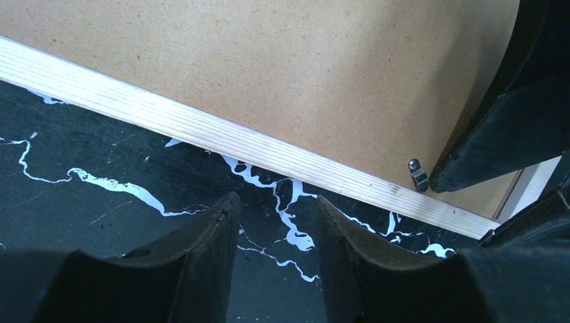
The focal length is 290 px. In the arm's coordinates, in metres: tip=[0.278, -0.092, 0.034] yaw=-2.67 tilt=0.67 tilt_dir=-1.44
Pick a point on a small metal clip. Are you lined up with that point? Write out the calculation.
Small metal clip: at (418, 174)
Going straight down, the gripper lands at: (267, 187)
Offset right in the picture: about 0.091 m
Offset up in the picture: about 0.004 m
Picture right, in the arm's axes = (cos(yaw), sin(yaw)) = (cos(-2.67), sin(-2.67)) = (-0.891, -0.454)
Picture up, in the arm's axes = (-sin(yaw), cos(yaw)) = (0.454, -0.891)
Move = offset right * picture right + offset up * picture up = 0.091 * (-0.891, -0.454) + 0.004 * (0.454, -0.891) = (-0.079, -0.045) m
Goal = tip + move = (0.278, -0.092) + (-0.079, -0.045) = (0.199, -0.137) m
Distance to move = sqrt((-0.079)^2 + (-0.045)^2) = 0.091 m
Lined up (within 0.02 m)? 0.091 >= 0.02, so no
